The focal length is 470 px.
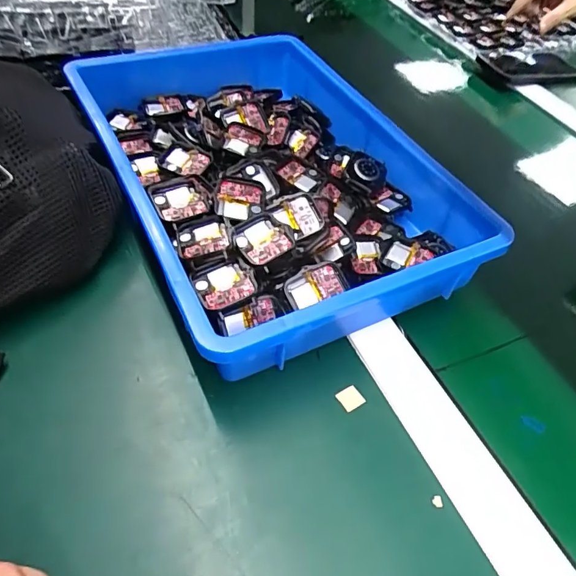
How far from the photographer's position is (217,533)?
261 mm

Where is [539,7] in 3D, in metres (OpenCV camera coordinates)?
(0.402, -0.447, 0.747)

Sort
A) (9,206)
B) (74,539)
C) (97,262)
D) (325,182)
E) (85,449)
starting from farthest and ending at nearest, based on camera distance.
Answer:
(325,182) → (97,262) → (9,206) → (85,449) → (74,539)

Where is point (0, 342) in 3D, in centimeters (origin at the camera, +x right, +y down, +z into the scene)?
(-18.8, 3.7, 32.3)

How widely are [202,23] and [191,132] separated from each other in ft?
0.72

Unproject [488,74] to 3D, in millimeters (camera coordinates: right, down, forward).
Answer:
(308, -325, 714)

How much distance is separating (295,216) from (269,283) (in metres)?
0.07

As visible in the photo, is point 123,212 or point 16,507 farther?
point 123,212

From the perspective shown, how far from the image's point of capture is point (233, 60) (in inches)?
20.65

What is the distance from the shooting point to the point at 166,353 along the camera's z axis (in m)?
0.34

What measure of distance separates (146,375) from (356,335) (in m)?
0.15

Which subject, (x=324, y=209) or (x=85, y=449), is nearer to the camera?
(x=85, y=449)

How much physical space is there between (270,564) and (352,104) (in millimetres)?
403

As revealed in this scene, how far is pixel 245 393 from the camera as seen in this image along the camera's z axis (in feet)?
1.05

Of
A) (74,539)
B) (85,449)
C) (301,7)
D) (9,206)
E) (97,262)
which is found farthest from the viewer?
(301,7)

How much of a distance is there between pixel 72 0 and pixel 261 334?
0.41 metres

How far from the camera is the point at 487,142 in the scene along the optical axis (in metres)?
1.74

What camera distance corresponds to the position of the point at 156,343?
1.129 ft

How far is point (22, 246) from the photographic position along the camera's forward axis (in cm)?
33.0

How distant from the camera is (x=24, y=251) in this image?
0.33 metres

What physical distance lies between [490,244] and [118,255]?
28.5 centimetres

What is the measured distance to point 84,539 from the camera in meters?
0.26
